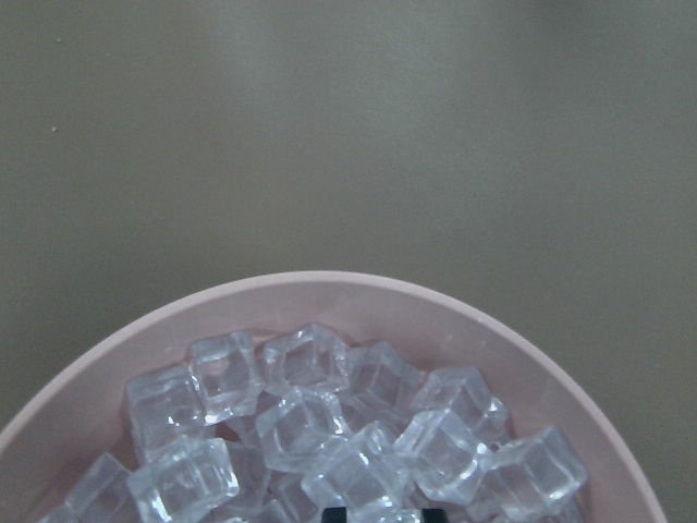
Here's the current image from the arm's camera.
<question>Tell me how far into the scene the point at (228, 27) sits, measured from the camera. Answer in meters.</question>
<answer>0.295 meters.</answer>
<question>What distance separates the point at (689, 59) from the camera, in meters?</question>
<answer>0.325 meters.</answer>
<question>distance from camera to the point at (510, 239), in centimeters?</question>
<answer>27.4 centimeters.</answer>
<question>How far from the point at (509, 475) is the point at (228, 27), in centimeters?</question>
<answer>27.4 centimeters.</answer>
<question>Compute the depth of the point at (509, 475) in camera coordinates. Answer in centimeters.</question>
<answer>17.6 centimeters.</answer>
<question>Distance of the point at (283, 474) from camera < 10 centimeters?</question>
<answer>No.</answer>
